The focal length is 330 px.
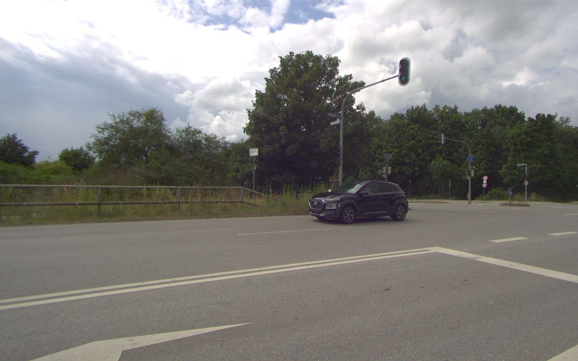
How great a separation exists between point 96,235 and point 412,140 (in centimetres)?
5014

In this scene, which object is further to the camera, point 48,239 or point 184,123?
point 184,123

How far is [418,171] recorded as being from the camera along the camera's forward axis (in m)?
61.4

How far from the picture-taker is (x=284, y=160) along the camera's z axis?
21.4 metres

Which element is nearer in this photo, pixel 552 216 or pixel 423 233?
pixel 423 233

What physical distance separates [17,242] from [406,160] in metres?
50.0

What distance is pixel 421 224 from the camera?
436 inches

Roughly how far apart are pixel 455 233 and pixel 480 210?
404 inches

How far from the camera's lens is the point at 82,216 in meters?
11.3

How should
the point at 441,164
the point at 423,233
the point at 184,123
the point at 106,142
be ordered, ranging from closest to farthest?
the point at 423,233 < the point at 106,142 < the point at 184,123 < the point at 441,164

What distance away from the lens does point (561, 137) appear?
58.3 meters

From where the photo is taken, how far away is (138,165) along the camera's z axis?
19.7 m

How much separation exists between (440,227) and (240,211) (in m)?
7.30

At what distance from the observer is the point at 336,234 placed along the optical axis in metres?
8.67

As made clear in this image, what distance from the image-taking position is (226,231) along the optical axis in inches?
347

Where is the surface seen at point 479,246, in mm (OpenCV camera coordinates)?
(4299, 1426, 7300)

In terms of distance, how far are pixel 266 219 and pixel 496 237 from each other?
272 inches

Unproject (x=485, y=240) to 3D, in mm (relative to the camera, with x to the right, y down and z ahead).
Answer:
(4978, 1462, 8215)

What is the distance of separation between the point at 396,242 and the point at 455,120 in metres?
55.6

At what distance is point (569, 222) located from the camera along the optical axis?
485 inches

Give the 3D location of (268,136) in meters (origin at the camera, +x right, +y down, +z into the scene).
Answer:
(-1.27, -2.64, 20.50)

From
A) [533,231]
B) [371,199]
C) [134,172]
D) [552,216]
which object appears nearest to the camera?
[533,231]

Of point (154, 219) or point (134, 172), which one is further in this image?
point (134, 172)
